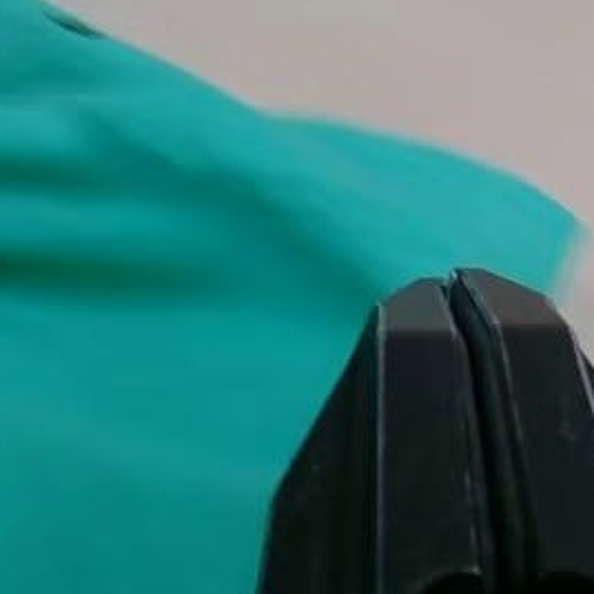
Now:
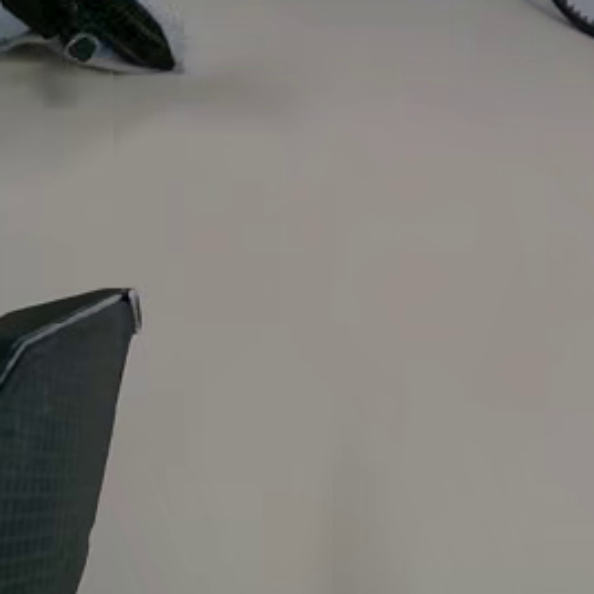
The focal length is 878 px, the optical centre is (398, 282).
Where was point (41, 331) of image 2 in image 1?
on the gripper
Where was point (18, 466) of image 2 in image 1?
on the gripper
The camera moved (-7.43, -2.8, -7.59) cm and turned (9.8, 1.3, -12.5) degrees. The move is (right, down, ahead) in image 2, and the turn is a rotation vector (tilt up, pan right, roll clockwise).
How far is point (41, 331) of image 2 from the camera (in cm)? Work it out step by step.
In image 1: it moves with the camera, so can't triangulate
Depth by eye: about 7.8 cm
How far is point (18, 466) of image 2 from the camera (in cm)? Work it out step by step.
In image 1: it moves with the camera, so can't triangulate
Depth by eye: about 7.0 cm
